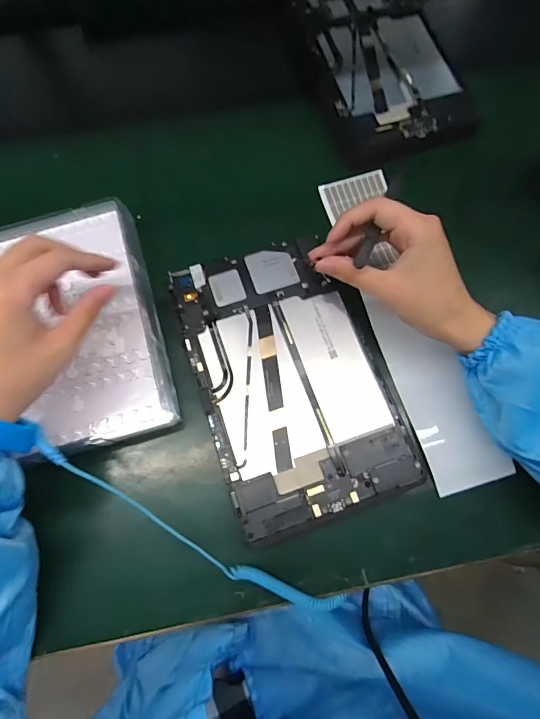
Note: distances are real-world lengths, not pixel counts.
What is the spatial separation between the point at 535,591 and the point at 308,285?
3.270ft

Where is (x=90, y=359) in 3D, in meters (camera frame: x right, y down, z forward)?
(-0.151, 0.000, 0.327)

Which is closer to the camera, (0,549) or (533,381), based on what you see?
(0,549)

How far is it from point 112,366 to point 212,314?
0.313 ft

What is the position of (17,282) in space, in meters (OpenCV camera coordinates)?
(-0.154, -0.047, 0.238)

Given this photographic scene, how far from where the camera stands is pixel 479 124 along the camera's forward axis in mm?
429

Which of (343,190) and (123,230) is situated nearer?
(123,230)

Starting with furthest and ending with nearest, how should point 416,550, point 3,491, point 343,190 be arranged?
point 343,190
point 416,550
point 3,491

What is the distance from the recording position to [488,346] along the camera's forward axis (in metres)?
0.290

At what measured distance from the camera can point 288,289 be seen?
0.355 m

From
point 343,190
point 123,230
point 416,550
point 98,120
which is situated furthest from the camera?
point 98,120

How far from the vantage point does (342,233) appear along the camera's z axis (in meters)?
0.303

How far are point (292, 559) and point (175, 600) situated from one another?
0.100 metres

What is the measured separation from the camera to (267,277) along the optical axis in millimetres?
358

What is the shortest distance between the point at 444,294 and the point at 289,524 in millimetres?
208

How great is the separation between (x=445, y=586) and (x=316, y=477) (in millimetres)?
838

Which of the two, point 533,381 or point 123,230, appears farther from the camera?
point 123,230

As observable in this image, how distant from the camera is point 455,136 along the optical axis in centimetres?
43.1

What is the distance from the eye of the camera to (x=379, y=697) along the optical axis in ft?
0.891

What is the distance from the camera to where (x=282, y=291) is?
0.354 meters

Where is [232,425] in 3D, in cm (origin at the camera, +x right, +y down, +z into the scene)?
(-3.1, 5.4, 31.9)

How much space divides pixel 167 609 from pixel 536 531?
303 mm

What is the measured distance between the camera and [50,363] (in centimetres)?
26.0
